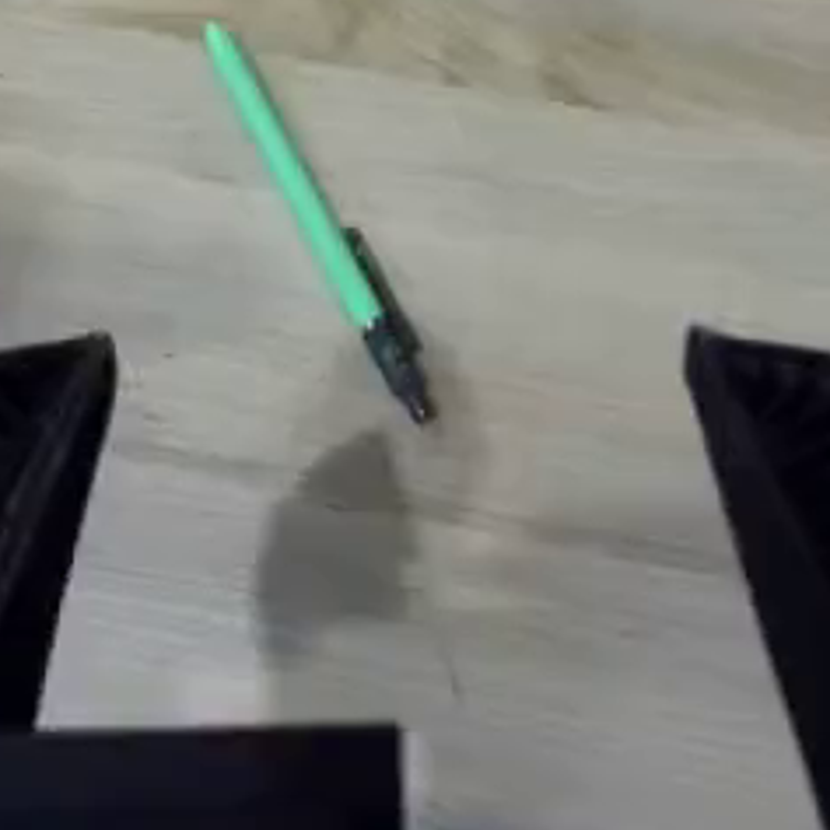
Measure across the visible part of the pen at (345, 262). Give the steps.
Real size ≈ 14.6 cm
Edge pixels: (207, 23), (433, 414)
Apparent size = √((433 - 207)² + (414 - 23)²) = 452 px
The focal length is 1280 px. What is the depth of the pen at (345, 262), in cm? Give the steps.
Distance = focal length × real size / apparent size = 1280 × 14.6 / 452 = 41.3 cm
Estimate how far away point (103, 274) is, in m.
0.405
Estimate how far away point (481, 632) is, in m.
0.373
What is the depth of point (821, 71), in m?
0.408
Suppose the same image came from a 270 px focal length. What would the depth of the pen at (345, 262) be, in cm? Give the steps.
Distance = focal length × real size / apparent size = 270 × 14.6 / 452 = 8.7 cm
